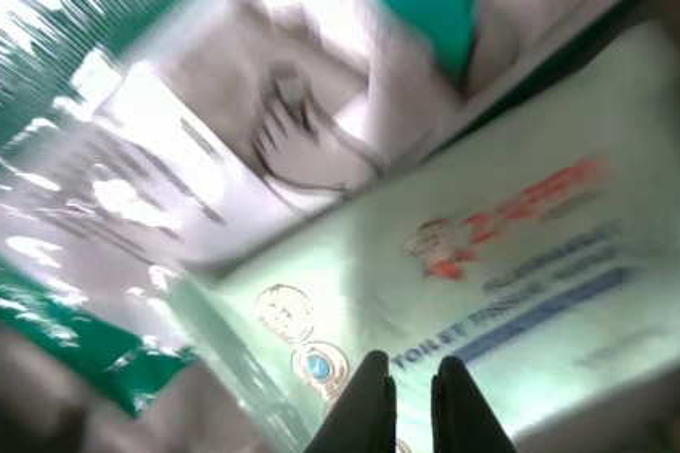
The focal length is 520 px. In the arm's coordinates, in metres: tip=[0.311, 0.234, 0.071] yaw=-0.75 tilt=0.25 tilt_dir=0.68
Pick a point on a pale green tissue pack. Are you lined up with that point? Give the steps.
Pale green tissue pack: pixel (542, 261)
Going straight down, the gripper lands at: (411, 307)
Gap right in the image ≈ 0.033 m
Gap up in the image ≈ 0.012 m
Image right, in the arm's axes = (cos(yaw), sin(yaw)) = (cos(-0.75), sin(-0.75)) = (0.732, -0.682)
Image up, in the arm's axes = (-sin(yaw), cos(yaw)) = (0.682, 0.732)
Move = gap right × image right + gap up × image up = 0.033 × (0.732, -0.682) + 0.012 × (0.682, 0.732) = (0.032, -0.014) m
Target = tip + move = (0.311, 0.234) + (0.032, -0.014) = (0.343, 0.220) m
Distance to move = √(0.032² + (-0.014)²) = 0.035 m
Lined up (within 0.02 m)? 0.035 ≥ 0.02, so no
